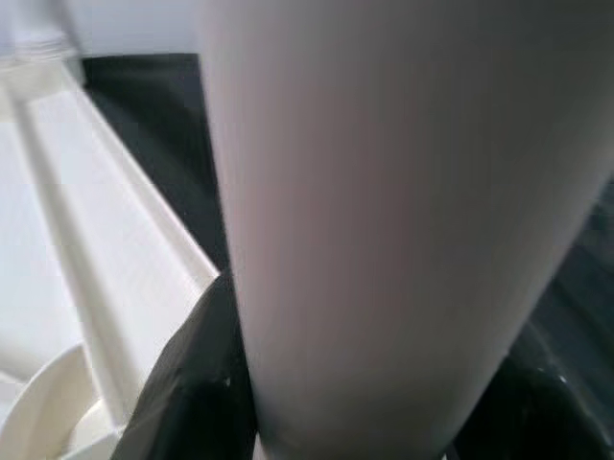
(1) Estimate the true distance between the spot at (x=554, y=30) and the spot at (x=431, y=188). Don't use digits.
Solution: two centimetres
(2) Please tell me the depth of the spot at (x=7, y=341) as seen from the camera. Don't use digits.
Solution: fifteen centimetres
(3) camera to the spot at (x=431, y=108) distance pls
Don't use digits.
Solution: four centimetres
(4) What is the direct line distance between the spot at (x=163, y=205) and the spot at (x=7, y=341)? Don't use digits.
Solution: nine centimetres
